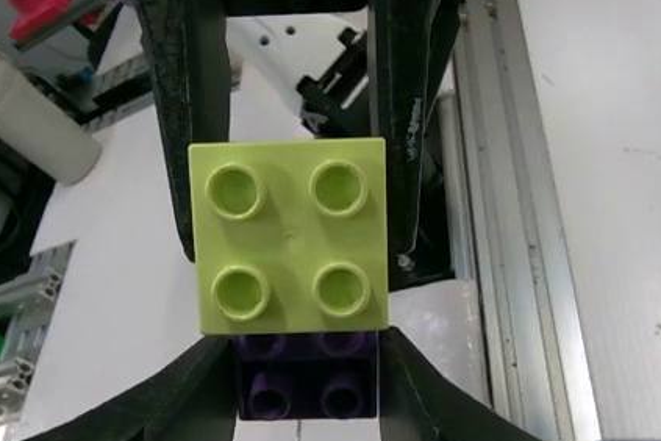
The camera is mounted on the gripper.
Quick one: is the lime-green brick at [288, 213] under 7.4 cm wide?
yes
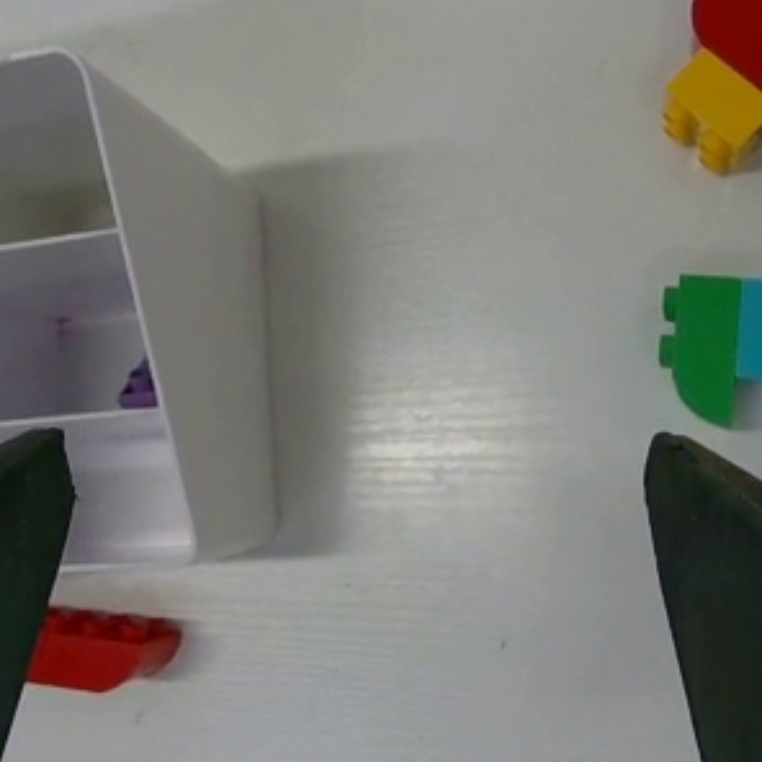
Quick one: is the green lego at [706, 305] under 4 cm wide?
yes
